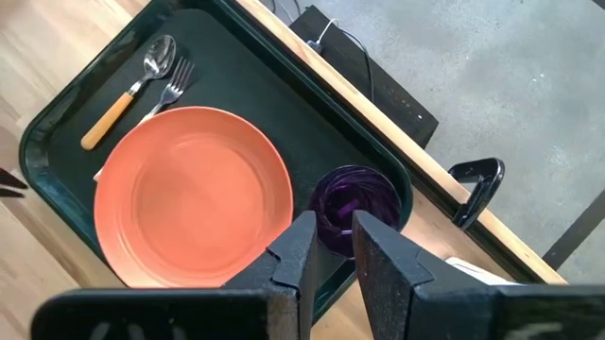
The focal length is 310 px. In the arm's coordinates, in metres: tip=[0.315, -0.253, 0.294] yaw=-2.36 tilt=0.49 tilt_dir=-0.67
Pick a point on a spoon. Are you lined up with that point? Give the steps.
Spoon: pixel (140, 83)
Where the gripper would land: (330, 212)
Offset right in the picture ≈ -0.263 m
Offset up in the picture ≈ 0.175 m
Picture right, in the arm's axes = (cos(yaw), sin(yaw)) = (cos(-2.36), sin(-2.36)) = (-0.710, -0.704)
Picture up, in the arm's axes = (-sin(yaw), cos(yaw)) = (0.704, -0.710)
Move = offset right · picture right + offset up · picture up = -0.263 · (-0.710, -0.704) + 0.175 · (0.704, -0.710) = (0.310, 0.061) m
New position = tip + move = (0.315, -0.253) + (0.310, 0.061) = (0.625, -0.192) m
Distance to move = √(0.310² + 0.061²) = 0.316 m
Lined up (within 0.02 m)? 0.316 ≥ 0.02, so no
